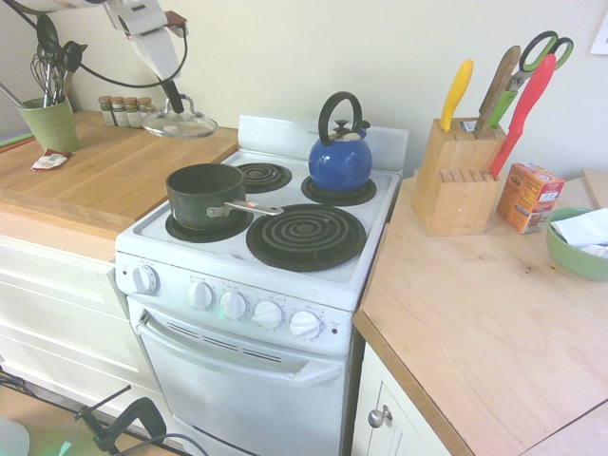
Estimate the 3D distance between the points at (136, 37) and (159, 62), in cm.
4.6
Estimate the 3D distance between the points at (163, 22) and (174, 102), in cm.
16.9
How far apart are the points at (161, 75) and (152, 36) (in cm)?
5.8
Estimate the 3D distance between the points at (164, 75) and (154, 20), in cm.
8.0
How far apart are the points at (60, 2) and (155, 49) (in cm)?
13.1
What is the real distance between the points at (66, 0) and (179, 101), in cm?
24.6
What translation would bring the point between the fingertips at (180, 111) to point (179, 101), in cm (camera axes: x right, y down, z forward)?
0.6, -1.4, -2.3
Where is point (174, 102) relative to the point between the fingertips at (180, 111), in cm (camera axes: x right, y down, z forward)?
-0.2, -1.0, -2.7
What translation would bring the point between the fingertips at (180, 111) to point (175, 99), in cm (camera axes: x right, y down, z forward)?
0.1, -1.5, -3.0
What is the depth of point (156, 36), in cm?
58.6
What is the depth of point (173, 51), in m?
0.604
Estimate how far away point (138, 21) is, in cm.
56.7
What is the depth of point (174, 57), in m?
0.609
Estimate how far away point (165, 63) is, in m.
0.606
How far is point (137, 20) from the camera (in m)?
0.567
